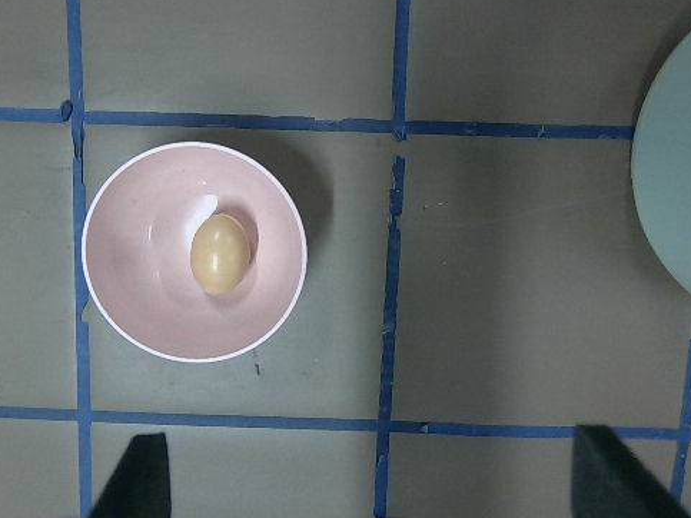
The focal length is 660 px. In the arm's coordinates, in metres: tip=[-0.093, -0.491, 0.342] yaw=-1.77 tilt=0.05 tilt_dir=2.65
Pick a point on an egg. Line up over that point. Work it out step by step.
Egg: at (219, 251)
Spot straight below the gripper: (337, 215)
Gap right in the image ≈ -0.085 m
Gap up in the image ≈ -0.019 m
Image right, in the arm's axes = (cos(yaw), sin(yaw)) = (cos(-1.77), sin(-1.77)) = (-0.198, -0.980)
Image up, in the arm's axes = (-sin(yaw), cos(yaw)) = (0.980, -0.198)
Move = gap right * image right + gap up * image up = -0.085 * (-0.198, -0.980) + (-0.019) * (0.980, -0.198) = (-0.002, 0.087) m
Goal = tip + move = (-0.093, -0.491) + (-0.002, 0.087) = (-0.095, -0.404) m
Length of the move = sqrt((-0.002)^2 + 0.087^2) = 0.087 m
Lined up before the move (within 0.02 m)? 0.087 >= 0.02, so no
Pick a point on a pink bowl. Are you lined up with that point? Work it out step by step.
Pink bowl: at (149, 208)
Spot straight below the gripper: (337, 215)
Gap right in the image ≈ -0.140 m
Gap up in the image ≈ 0.008 m
Image right, in the arm's axes = (cos(yaw), sin(yaw)) = (cos(-1.77), sin(-1.77)) = (-0.198, -0.980)
Image up, in the arm's axes = (-sin(yaw), cos(yaw)) = (0.980, -0.198)
Move = gap right * image right + gap up * image up = -0.140 * (-0.198, -0.980) + 0.008 * (0.980, -0.198) = (0.036, 0.136) m
Goal = tip + move = (-0.093, -0.491) + (0.036, 0.136) = (-0.057, -0.355) m
Length of the move = sqrt(0.036^2 + 0.136^2) = 0.141 m
Lined up (within 0.02 m)? 0.141 >= 0.02, so no
